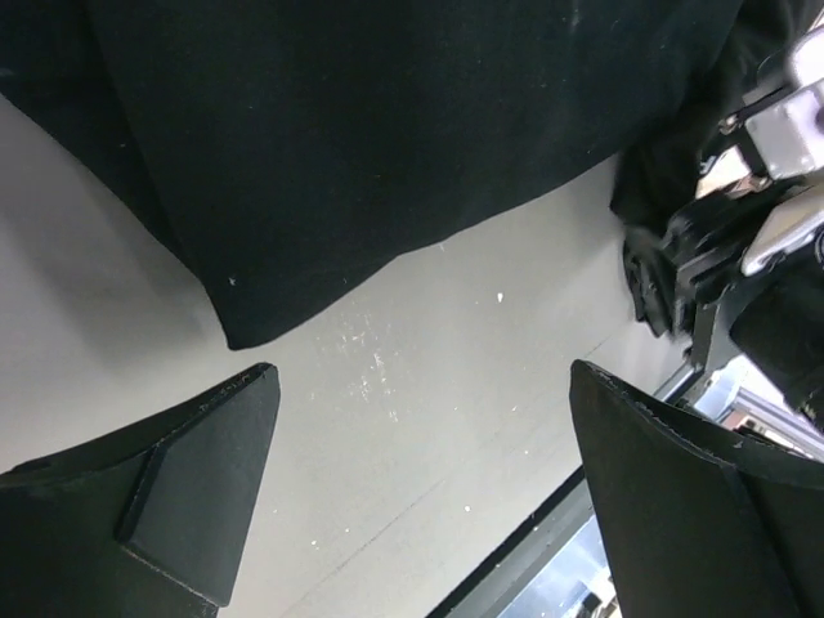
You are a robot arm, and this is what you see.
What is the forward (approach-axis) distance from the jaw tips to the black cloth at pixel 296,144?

2.1 cm.

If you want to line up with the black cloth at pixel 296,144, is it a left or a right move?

Left.

